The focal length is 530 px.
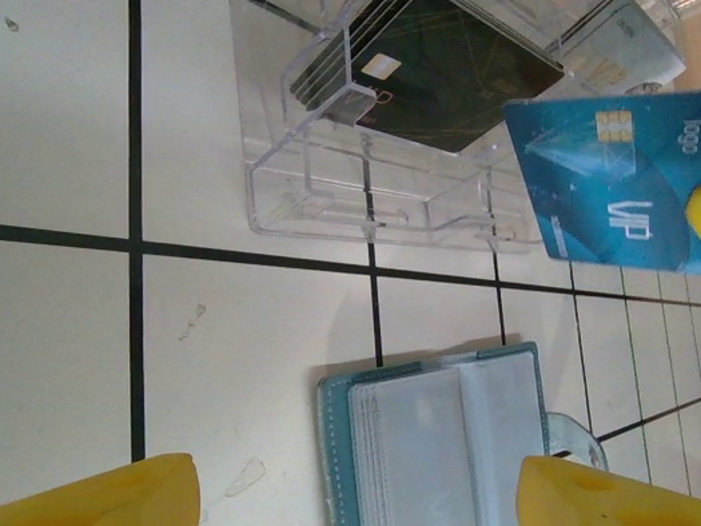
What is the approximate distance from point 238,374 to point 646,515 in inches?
4.86

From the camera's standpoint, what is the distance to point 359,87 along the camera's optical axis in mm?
157

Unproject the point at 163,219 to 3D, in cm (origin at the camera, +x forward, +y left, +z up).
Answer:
(15.9, 5.6, 1.3)

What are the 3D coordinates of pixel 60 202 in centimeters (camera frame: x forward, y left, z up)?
(13.9, 7.7, 1.6)

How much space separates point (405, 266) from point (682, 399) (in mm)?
408

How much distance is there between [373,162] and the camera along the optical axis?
230 mm

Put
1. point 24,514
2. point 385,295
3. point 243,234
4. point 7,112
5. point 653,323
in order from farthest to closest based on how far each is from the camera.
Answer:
point 653,323, point 385,295, point 243,234, point 7,112, point 24,514

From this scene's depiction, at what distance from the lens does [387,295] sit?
0.224 meters

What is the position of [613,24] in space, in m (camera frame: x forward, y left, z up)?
(0.209, -0.102, 0.093)

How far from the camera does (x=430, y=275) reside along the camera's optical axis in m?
0.247

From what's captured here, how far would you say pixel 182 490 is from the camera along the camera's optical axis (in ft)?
0.277

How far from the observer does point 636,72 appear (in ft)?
0.812

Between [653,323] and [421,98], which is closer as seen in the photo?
[421,98]

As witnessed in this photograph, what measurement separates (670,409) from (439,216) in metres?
0.351

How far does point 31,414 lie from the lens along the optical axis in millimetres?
125

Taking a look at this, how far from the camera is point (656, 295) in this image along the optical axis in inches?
19.21

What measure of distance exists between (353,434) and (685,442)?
17.20 inches

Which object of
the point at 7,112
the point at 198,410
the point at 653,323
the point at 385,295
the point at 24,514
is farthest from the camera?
the point at 653,323

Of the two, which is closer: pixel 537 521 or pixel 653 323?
pixel 537 521

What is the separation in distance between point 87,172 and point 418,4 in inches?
4.00

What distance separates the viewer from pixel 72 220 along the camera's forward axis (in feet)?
0.461

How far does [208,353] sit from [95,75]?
0.087 m

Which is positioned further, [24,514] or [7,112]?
[7,112]
